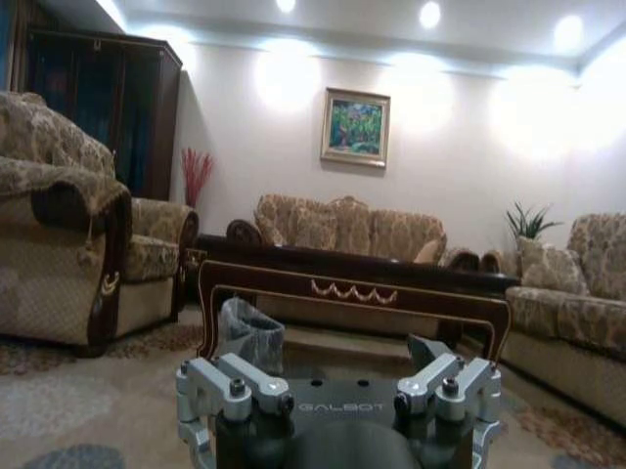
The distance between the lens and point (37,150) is 1748 millimetres.
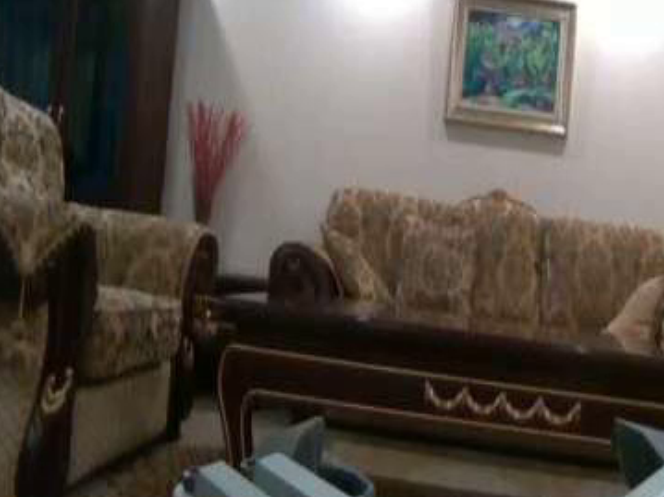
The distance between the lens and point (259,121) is 3972 millimetres.
